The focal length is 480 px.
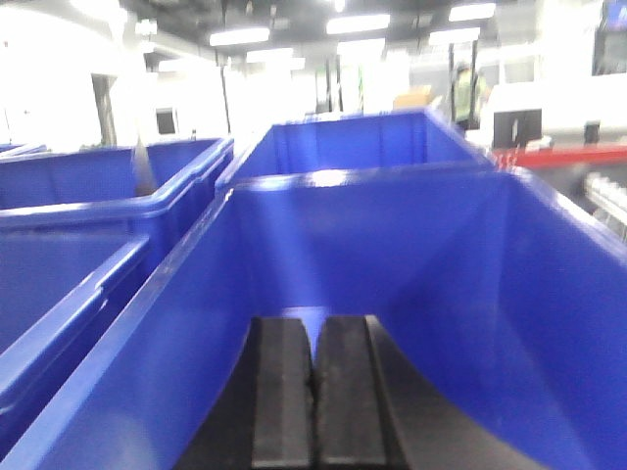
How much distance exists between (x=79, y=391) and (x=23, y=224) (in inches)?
11.55

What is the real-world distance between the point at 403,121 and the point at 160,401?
2.648ft

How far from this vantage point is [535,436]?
1.348ft

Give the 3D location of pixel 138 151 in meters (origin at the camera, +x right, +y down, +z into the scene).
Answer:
(-0.265, -0.104, 0.741)

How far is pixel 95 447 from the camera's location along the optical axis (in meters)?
0.25

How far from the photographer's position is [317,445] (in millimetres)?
76

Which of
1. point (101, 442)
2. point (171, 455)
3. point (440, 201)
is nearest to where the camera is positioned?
point (101, 442)

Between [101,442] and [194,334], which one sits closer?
[101,442]

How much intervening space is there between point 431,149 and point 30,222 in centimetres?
68.7

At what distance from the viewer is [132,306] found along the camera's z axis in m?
0.33

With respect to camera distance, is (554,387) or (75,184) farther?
(75,184)

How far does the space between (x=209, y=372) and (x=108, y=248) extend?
158 mm

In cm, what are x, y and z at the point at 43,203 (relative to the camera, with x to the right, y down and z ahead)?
(-46.1, -2.8, 84.1)

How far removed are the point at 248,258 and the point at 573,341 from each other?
1.154 feet

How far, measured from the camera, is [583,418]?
1.269 feet

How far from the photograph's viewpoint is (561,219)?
417 millimetres

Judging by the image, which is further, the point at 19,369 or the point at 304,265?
the point at 304,265

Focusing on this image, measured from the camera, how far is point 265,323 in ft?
0.36

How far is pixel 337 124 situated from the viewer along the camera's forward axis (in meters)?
1.02

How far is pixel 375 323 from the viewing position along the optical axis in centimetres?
10.9

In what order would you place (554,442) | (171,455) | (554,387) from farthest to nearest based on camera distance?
1. (554,387)
2. (554,442)
3. (171,455)

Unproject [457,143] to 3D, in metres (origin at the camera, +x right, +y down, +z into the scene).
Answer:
(0.207, -0.110, 0.707)

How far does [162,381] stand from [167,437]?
39mm
